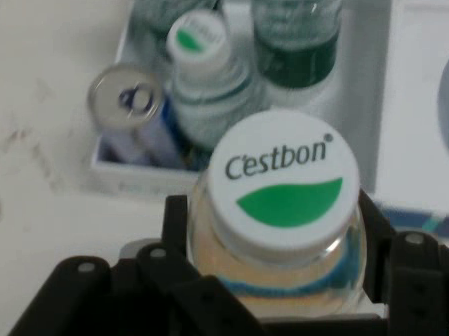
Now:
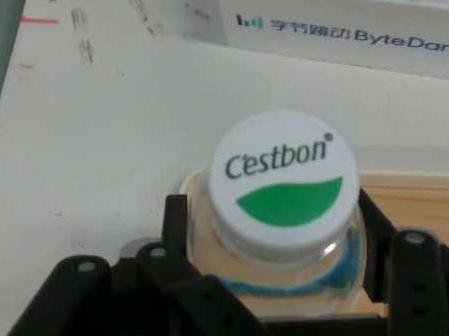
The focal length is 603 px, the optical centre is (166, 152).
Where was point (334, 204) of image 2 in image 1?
moved
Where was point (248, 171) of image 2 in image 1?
moved
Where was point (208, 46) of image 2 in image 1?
[102, 198]
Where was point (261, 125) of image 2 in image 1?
moved
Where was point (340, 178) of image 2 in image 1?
moved
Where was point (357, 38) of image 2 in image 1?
hidden
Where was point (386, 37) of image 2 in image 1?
hidden
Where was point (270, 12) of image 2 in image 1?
[143, 183]
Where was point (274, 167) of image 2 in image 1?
moved
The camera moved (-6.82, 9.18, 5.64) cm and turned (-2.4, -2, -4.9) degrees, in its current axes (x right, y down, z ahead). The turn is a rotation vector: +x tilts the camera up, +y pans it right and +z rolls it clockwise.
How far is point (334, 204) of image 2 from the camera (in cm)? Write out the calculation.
Match in image 1: it moved, so can't triangulate
Depth by eye ≈ 13.9 cm
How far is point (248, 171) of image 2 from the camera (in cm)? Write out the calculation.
Match in image 1: it moved, so can't triangulate
Depth by eye ≈ 14.6 cm
